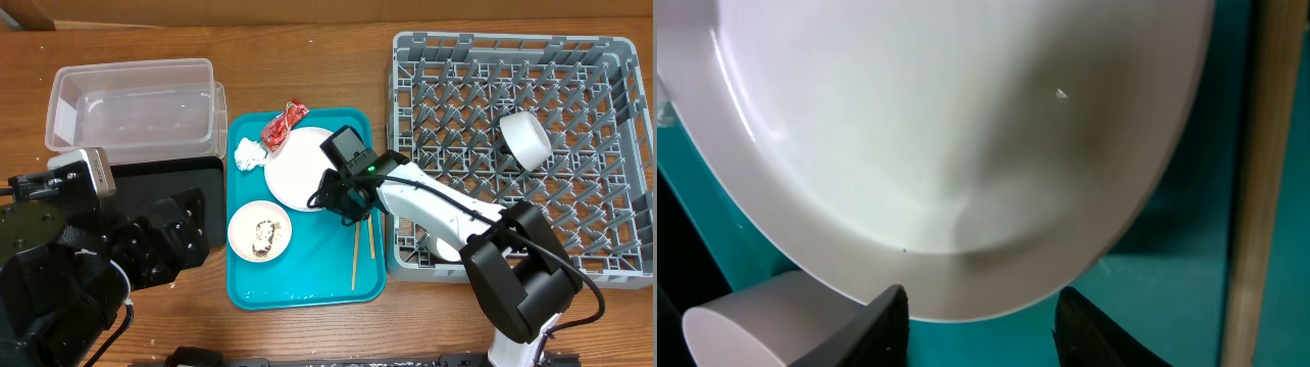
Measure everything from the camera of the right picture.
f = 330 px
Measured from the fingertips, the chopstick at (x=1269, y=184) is 3.2 in away.
